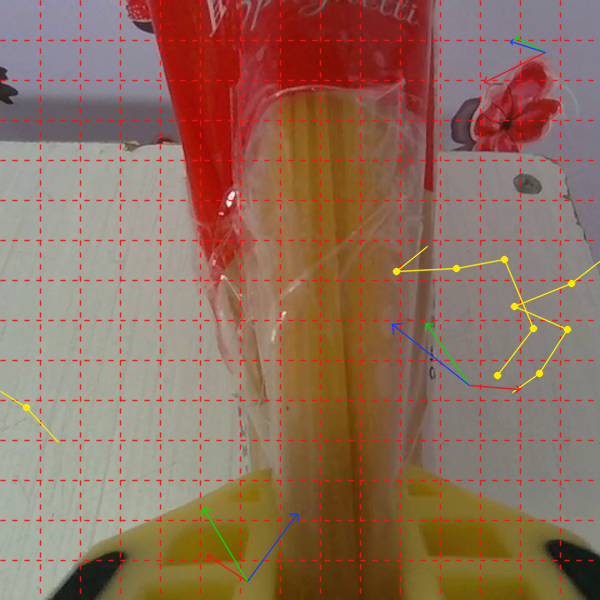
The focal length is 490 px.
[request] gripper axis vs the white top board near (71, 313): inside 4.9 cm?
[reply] no
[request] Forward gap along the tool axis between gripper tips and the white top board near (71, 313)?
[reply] 8.5 cm
